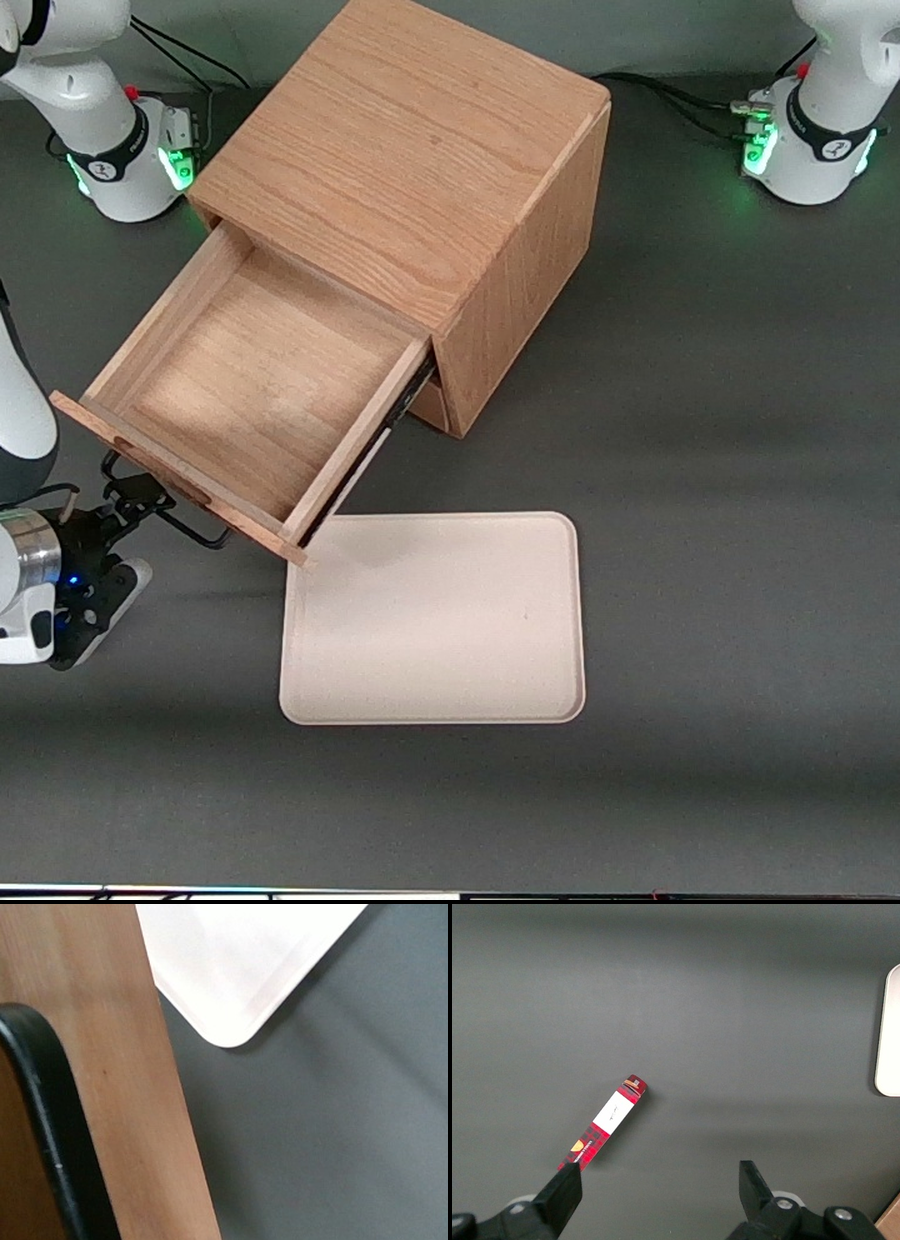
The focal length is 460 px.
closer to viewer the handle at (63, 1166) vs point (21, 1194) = handle at (63, 1166)
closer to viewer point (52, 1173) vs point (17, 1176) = point (52, 1173)
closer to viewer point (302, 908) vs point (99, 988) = point (99, 988)
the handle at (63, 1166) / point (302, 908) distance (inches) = 11
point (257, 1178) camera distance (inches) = 16
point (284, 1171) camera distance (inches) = 15
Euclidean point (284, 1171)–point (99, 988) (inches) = 10
